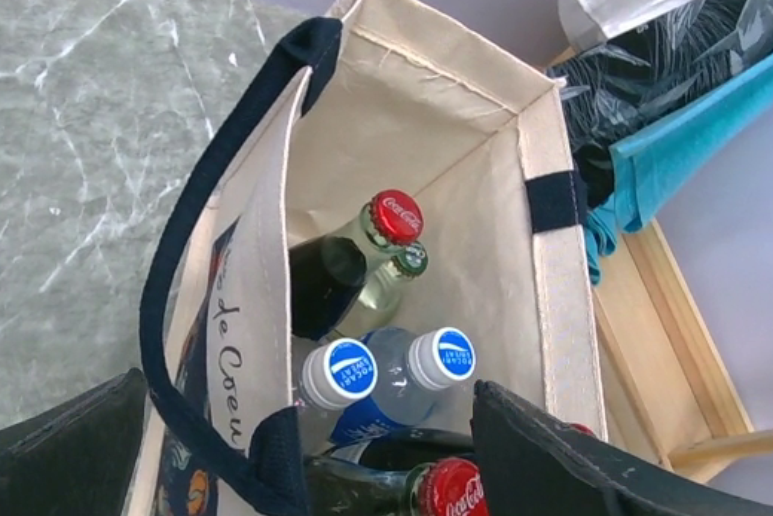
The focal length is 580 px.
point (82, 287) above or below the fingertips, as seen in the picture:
above
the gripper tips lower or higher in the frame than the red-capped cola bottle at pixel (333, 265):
lower
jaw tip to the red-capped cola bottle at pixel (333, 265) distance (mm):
159
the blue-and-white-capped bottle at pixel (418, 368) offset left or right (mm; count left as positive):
-52
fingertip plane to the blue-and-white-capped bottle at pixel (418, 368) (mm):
98
